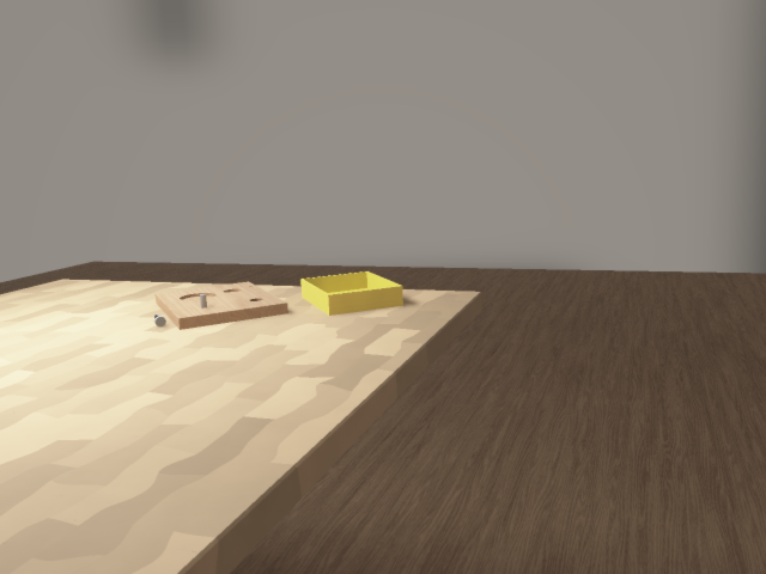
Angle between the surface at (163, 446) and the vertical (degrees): 90
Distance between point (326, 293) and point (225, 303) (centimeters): 15
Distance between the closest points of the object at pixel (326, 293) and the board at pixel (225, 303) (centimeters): 5
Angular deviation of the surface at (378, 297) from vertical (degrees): 0
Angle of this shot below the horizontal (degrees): 11
